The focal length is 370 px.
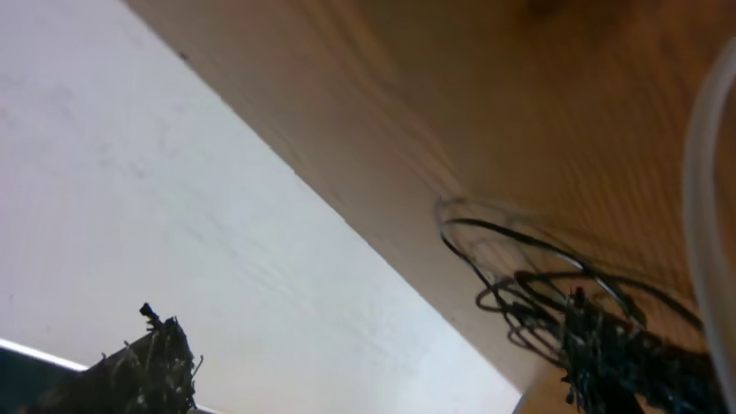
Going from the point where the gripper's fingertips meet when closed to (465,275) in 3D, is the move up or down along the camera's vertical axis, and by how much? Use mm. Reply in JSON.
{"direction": "down", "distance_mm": 46}

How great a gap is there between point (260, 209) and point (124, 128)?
196 mm

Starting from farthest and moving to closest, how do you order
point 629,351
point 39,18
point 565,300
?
point 39,18 > point 565,300 > point 629,351

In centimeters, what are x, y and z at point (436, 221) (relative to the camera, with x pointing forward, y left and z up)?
(33.7, -6.5, -1.4)

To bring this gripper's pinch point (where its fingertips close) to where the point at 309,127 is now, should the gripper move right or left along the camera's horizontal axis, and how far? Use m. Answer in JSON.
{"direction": "left", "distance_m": 0.050}

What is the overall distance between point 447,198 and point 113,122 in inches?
14.95

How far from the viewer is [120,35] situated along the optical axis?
1.307ft

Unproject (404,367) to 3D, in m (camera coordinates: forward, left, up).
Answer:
(0.822, -0.087, -0.358)

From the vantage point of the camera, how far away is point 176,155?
1.511ft

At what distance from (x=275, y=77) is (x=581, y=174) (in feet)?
0.751

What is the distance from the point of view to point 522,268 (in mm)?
300

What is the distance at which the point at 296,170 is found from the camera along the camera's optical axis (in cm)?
54.3

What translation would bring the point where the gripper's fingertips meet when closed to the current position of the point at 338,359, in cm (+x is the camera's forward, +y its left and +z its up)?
(60.7, 4.9, -25.5)

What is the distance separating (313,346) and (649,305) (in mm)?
546

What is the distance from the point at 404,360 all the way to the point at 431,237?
1.733ft

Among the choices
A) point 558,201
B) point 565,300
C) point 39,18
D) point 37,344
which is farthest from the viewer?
point 37,344

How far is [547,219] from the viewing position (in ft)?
0.693

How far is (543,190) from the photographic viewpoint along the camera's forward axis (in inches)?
7.46

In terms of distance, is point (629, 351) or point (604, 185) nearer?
point (629, 351)

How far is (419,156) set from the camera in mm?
249

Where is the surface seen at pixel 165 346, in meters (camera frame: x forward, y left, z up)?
(0.084, 0.045, -0.032)

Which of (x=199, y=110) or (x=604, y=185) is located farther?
(x=199, y=110)

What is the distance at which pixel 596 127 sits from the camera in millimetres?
135

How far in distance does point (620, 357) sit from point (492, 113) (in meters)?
0.116

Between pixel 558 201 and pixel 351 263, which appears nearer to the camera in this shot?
pixel 558 201

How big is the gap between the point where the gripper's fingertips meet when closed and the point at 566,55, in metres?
0.108

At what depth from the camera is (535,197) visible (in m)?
0.199
